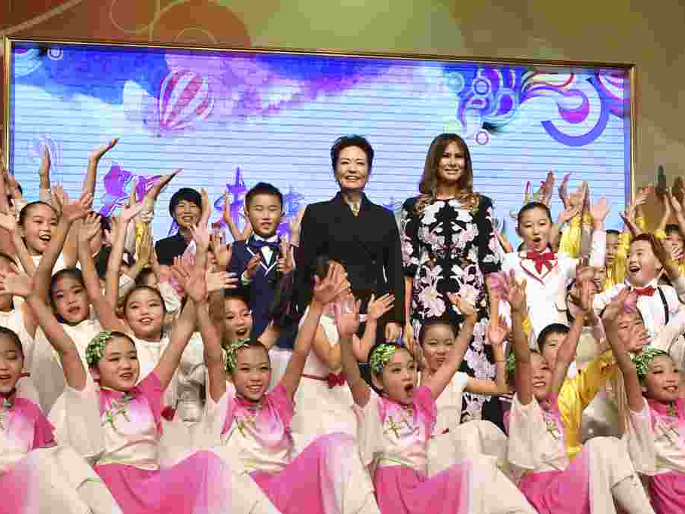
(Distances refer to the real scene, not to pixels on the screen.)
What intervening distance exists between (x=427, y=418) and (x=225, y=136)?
3.44m

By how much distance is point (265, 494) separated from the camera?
158 inches

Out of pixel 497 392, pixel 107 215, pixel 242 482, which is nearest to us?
pixel 242 482

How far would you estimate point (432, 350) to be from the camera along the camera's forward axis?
4688 millimetres

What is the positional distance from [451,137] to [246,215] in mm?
1017

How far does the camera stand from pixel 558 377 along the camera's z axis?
14.8ft

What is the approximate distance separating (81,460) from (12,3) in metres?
4.18

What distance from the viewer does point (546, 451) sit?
4.38m

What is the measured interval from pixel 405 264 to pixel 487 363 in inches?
22.1

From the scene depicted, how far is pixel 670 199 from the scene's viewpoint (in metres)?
6.40

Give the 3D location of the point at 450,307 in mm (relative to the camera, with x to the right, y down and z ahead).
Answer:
(468, 221, 5118)

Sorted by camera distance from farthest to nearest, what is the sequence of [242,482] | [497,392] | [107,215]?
1. [107,215]
2. [497,392]
3. [242,482]

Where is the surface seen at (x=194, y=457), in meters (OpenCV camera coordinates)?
(-0.49, 0.66, 3.91)

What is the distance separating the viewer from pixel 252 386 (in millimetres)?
4207

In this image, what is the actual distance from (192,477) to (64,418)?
547mm

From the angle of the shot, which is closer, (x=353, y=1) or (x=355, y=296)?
(x=355, y=296)

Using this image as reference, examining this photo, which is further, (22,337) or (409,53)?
(409,53)

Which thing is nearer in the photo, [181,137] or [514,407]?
[514,407]

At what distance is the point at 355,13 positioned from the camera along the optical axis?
7516 mm

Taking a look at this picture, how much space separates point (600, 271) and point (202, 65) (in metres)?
2.95

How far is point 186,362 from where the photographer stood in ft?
16.0

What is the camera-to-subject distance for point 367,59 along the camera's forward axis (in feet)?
24.5

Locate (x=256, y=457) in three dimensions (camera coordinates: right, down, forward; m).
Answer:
(-0.30, 0.71, 4.16)
